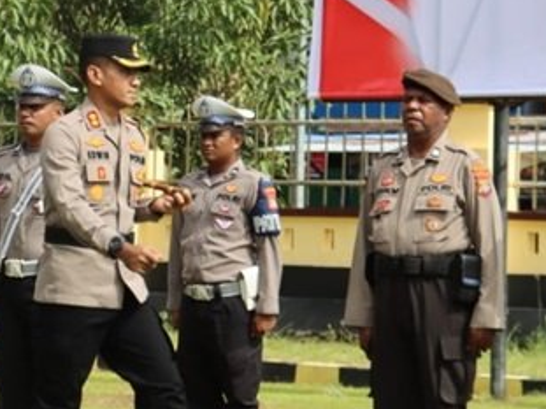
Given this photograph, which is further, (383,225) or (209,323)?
(209,323)

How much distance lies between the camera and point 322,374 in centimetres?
1909

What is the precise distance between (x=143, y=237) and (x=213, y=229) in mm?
12071

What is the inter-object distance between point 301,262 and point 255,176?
11.0m

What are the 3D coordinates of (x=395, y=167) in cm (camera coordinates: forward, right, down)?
(947, 50, -15)

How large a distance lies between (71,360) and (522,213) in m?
12.6

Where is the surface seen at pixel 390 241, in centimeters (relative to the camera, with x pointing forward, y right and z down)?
(935, 47, 15)

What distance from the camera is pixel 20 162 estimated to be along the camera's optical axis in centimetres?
1100

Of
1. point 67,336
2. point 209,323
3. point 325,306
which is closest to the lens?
point 67,336

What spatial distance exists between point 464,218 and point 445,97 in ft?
1.61

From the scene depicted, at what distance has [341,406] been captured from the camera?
16.9m

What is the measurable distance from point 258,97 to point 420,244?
78.8 feet

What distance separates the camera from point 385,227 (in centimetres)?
938

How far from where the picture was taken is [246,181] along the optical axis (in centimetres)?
1120

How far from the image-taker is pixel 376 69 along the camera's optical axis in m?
16.9

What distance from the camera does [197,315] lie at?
1111cm

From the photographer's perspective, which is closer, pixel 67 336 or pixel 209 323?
pixel 67 336

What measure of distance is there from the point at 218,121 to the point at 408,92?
6.53 feet

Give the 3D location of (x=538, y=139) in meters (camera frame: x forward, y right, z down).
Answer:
(21.50, 2.42, -0.60)

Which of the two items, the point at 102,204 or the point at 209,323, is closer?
the point at 102,204

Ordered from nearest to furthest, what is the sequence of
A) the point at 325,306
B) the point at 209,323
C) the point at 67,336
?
the point at 67,336 < the point at 209,323 < the point at 325,306

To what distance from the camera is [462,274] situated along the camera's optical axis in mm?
9227

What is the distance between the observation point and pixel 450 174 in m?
9.32
